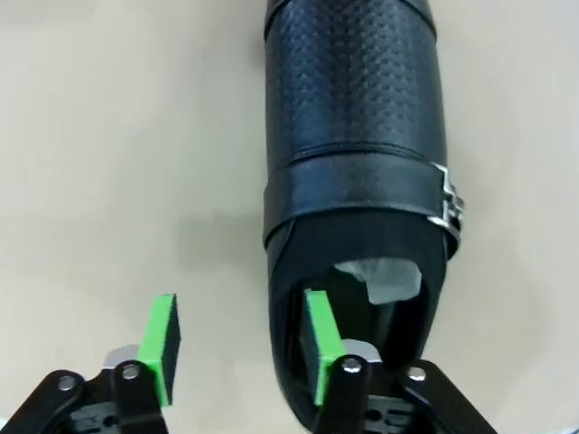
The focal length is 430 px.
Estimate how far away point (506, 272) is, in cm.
23.0
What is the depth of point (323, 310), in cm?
12.5
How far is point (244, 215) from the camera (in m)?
0.240
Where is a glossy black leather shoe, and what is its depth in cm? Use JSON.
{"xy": [362, 203], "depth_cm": 14.2}
